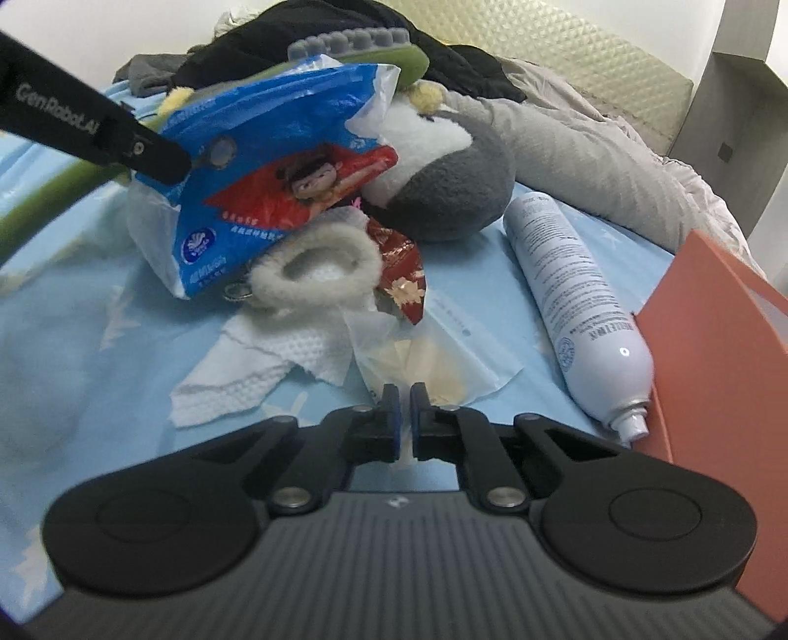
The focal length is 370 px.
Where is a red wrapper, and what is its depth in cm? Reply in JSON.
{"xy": [402, 276], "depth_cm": 21.0}
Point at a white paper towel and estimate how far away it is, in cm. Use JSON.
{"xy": [256, 365], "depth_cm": 16.7}
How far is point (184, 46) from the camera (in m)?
1.119
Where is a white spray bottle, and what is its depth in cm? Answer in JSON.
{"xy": [576, 305], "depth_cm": 21.8}
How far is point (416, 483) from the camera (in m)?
0.150
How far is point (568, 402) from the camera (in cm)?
20.4
